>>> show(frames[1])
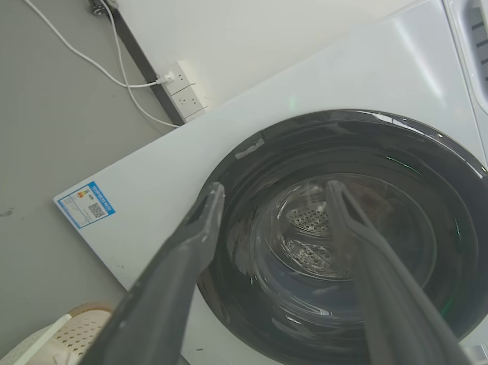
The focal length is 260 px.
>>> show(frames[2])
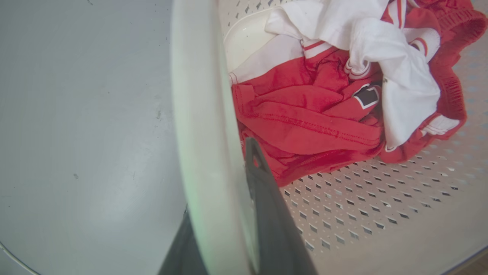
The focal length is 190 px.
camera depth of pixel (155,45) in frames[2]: 438 mm
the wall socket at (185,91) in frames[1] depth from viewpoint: 1071 mm
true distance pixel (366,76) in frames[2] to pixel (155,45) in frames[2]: 439 mm
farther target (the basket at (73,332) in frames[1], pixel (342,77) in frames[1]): the basket at (73,332) in frames[1]
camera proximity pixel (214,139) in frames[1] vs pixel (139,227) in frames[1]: pixel (214,139) in frames[1]
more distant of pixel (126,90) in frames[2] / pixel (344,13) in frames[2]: pixel (126,90) in frames[2]
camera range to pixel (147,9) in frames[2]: 418 mm
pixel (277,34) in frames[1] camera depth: 910 mm
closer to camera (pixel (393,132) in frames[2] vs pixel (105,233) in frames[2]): pixel (393,132) in frames[2]
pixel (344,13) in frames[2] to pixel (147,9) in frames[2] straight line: 421 mm
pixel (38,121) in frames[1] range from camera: 651 mm
